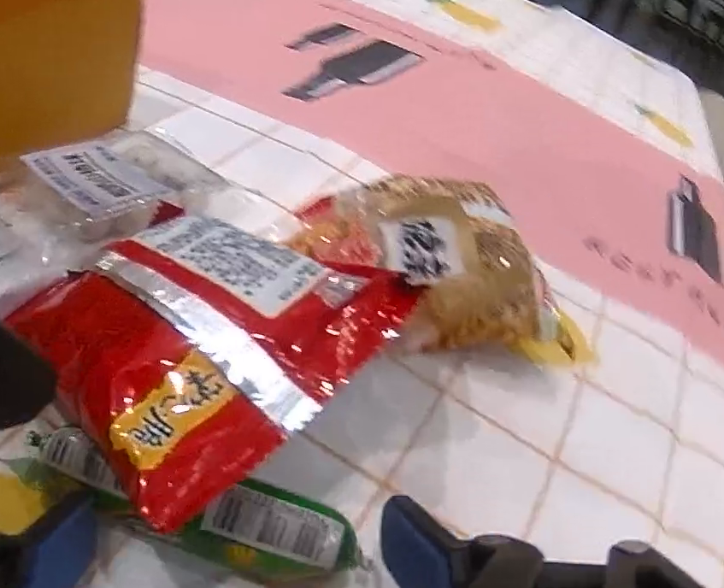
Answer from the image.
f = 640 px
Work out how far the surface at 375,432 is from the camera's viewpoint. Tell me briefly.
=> Approximately 0.204 meters.
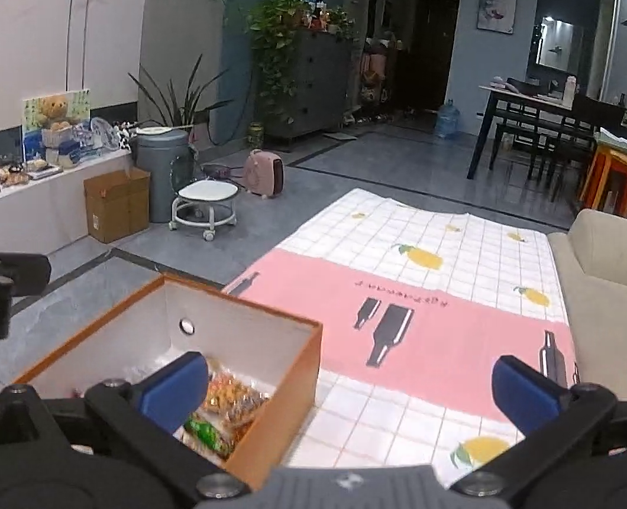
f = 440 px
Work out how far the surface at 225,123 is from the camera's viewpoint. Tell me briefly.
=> Approximately 2.997 meters.
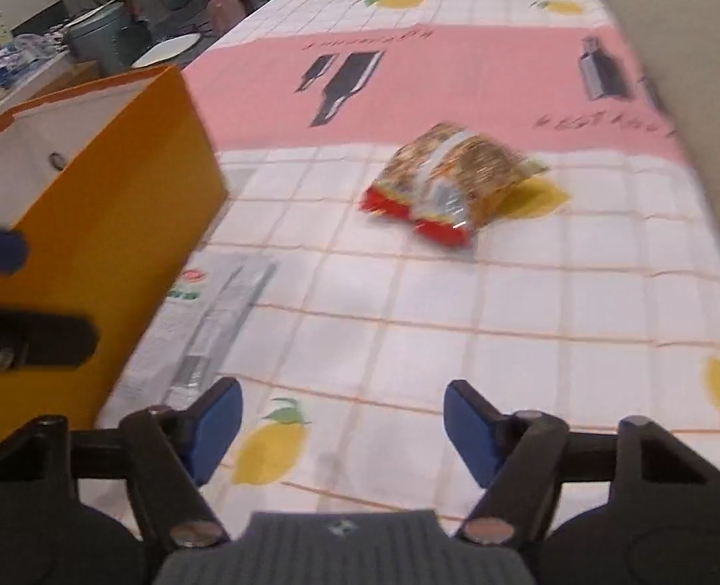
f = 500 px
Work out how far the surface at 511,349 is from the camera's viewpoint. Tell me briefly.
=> Approximately 0.240 meters.
